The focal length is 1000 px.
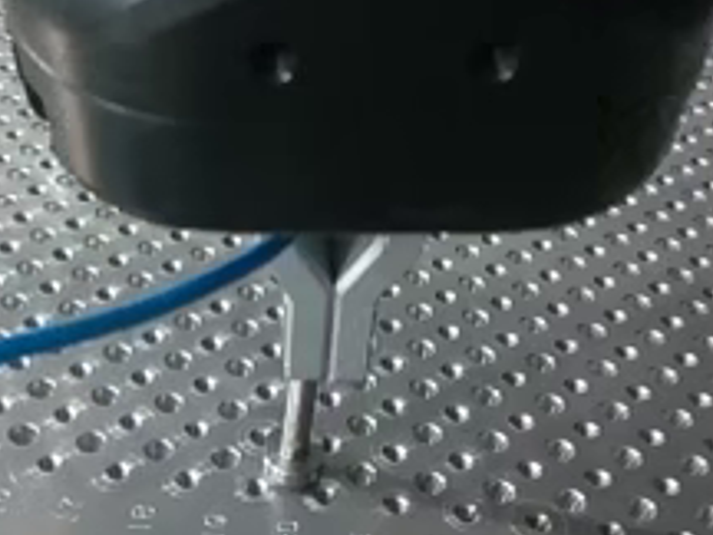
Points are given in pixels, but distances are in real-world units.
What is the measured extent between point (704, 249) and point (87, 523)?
26.7 cm

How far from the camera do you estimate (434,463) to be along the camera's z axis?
298 mm

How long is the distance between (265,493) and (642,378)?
138 mm

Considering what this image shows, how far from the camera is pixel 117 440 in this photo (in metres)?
0.29

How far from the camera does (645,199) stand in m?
0.44

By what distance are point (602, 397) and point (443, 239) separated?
0.306 ft

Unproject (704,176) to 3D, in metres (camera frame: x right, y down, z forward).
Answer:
(0.151, -0.039, 0.460)

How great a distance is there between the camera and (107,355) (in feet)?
1.05

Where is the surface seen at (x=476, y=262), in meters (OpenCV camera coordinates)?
(0.045, -0.002, 0.385)

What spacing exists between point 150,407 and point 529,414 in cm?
11.9

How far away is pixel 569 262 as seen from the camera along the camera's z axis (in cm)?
39.5

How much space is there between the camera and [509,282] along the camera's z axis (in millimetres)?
377

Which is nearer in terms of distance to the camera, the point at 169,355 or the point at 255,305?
the point at 169,355

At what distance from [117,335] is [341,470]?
90mm

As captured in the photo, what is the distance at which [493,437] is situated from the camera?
1.027 ft

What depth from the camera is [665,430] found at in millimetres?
324

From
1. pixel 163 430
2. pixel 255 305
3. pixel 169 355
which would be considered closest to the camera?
pixel 163 430

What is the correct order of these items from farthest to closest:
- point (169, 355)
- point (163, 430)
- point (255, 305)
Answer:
point (255, 305) > point (169, 355) > point (163, 430)

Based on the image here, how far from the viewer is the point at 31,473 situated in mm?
273

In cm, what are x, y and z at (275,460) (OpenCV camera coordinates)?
(-2.3, 5.6, 28.6)
